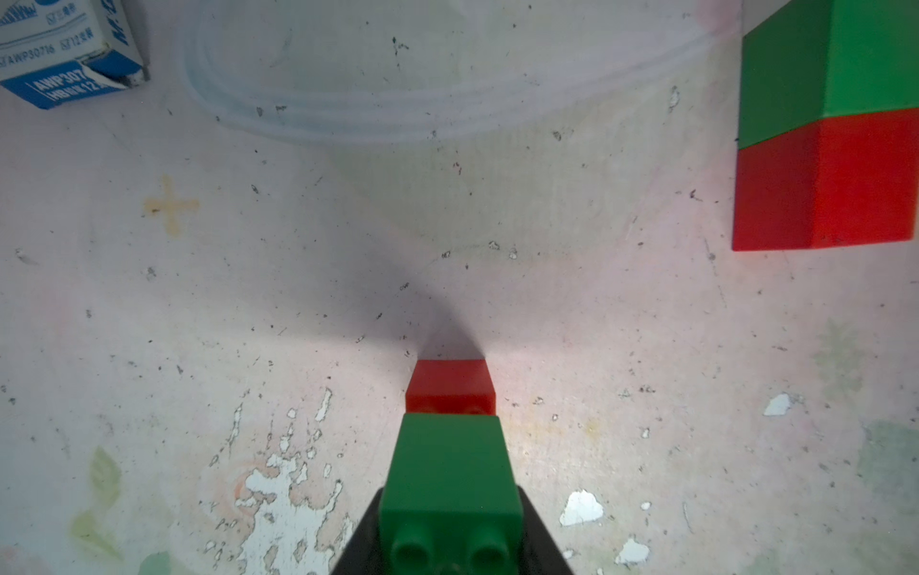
Operator: Suppose the green lego brick at (x=451, y=510) is moved to where the red lego brick at (x=828, y=182) now sits. Which way does it go in the image, right or left?
Robot: right
Operator: From the camera's view, to catch the red lego brick at (x=828, y=182) before it topples sideways into the green lego brick at (x=451, y=510), put the support on its left or right side?
Robot: left
Operator: If someone wrongly assumed the red lego brick at (x=828, y=182) and the green lego brick at (x=451, y=510) were equally far from the camera, would they overestimate or underestimate how big the red lego brick at (x=828, y=182) is compared with the green lego brick at (x=451, y=510)?
Robot: underestimate
Operator: With two side-by-side cameras at this spot, which would have the bigger pixel offset between views: the green lego brick at (x=451, y=510) or the red lego brick at (x=828, y=182)?
Robot: the green lego brick
